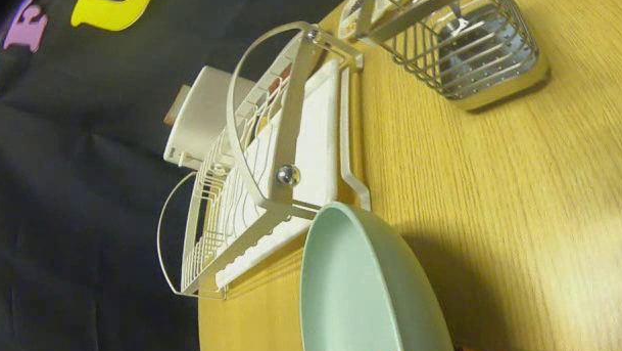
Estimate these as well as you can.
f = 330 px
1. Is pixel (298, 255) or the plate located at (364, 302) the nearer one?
Should be the plate located at (364, 302).
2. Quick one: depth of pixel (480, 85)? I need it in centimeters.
The depth is 17.6 cm.
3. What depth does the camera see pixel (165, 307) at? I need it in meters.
I'd say 0.880 m.
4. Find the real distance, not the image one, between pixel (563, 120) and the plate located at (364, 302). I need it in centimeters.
Just about 17.5 cm.
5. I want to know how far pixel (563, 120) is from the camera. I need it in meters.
0.142 m from the camera.
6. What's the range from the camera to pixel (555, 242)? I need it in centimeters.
Approximately 12.0 cm.
